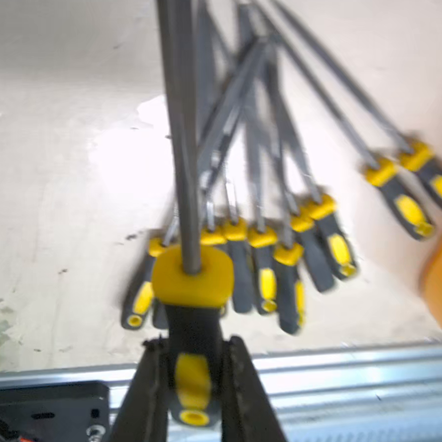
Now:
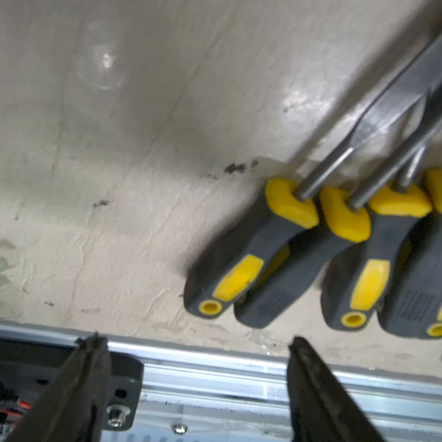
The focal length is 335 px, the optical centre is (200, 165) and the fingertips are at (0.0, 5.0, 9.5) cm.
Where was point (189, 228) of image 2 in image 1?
[115, 276]
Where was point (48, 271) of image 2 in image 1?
[35, 324]
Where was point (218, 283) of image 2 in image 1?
[134, 303]
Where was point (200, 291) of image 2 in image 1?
[127, 312]
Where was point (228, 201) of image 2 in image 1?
[133, 255]
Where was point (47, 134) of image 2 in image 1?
[29, 238]
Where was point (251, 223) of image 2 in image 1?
[146, 265]
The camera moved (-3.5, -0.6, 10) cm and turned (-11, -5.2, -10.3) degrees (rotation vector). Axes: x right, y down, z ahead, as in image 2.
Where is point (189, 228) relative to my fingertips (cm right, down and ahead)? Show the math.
In image 1: (115, 276)
Lens distortion: small
Without the rotation = (115, 276) rotated by (11, 5.2, 10.3) degrees = (138, 194)
Disparity in x = 138 - 189 = -51 px
Pixels from centre = 138 - 200 = -62 px
Depth = (focal length * move right - pixels from centre * move ahead) / disparity = (335 * (-3.5) - (-62) * 10) / (-51) = (-1172.5 - (-620)) / (-51) = -552.5 / (-51) = 10.8 cm
Right of the camera = (x - centre x) * depth / focal length = (189 - 200) * 10.8 / 335 = -0.4 cm
Down from the camera = (y - centre y) * depth / focal length = (228 - 165) * 10.8 / 335 = 2.0 cm
Offset = (right, down, depth) - fingertips = (-0.4, 2.0, 10.8) - (0.0, 5.0, 9.5) = (-0.4, -3.0, 1.3) cm
Would closing now pinch that exact spot? no
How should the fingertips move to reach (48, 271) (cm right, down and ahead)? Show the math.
In image 1: (35, 324)
Lens distortion: small, but non-square pixels can throw off triangulation
Estimated depth ~ 13.1 cm
Right of the camera ~ -5.9 cm
Down from the camera ~ 3.9 cm
Offset = (right, down, depth) - fingertips = (-5.9, 3.9, 13.1) - (0.0, 5.0, 9.5) = (-5.9, -1.1, 3.6) cm
Would closing now pinch that exact spot? no
